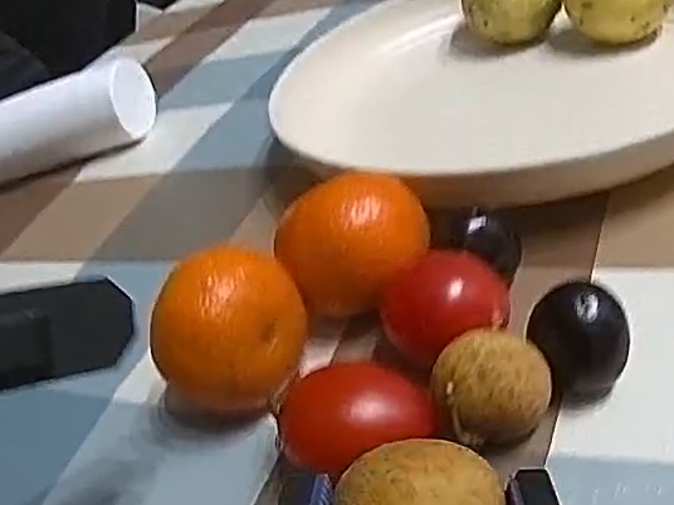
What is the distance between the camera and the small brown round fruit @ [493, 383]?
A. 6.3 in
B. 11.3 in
A. 6.3 in
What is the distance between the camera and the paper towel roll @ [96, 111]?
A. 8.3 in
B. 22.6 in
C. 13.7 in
C. 13.7 in
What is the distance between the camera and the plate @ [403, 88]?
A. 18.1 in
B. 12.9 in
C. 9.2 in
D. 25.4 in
B. 12.9 in
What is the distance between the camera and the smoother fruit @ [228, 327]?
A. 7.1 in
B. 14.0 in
A. 7.1 in
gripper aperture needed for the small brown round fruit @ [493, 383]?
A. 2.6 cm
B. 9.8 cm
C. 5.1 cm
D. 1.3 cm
A. 2.6 cm
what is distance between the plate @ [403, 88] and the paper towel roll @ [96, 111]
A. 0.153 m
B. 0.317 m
A. 0.153 m
